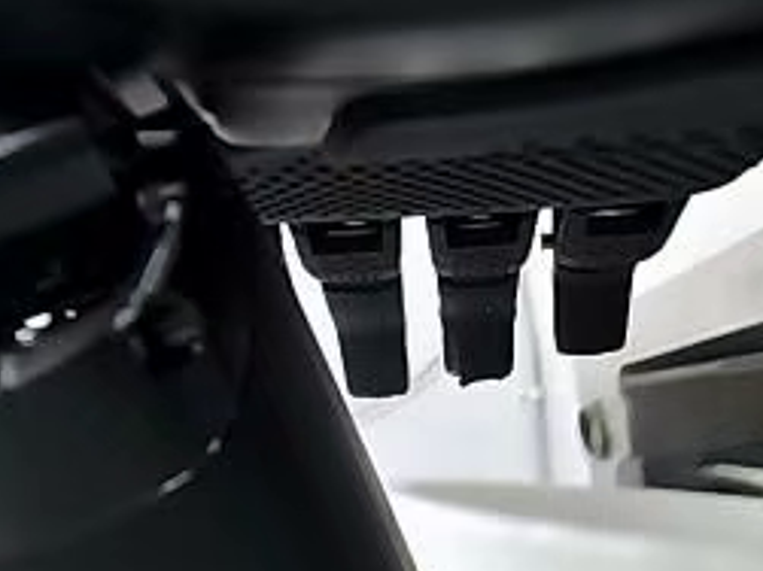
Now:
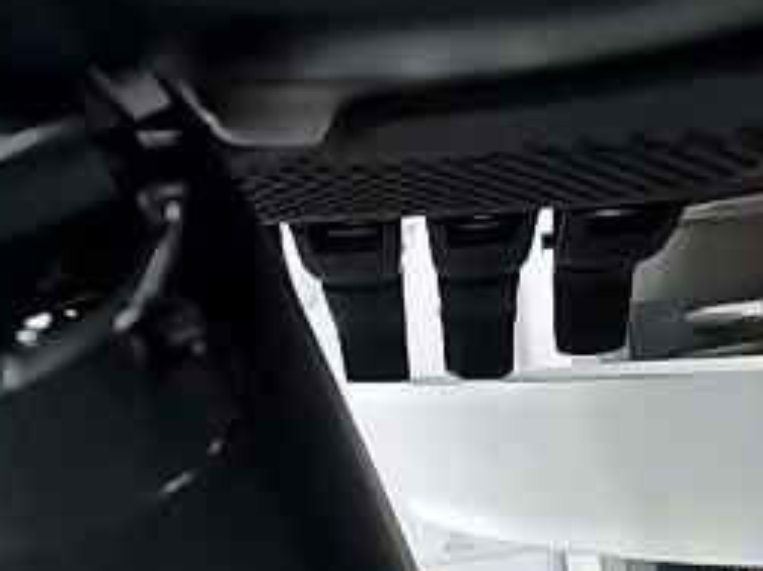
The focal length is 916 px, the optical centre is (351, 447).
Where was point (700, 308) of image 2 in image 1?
[715, 464]
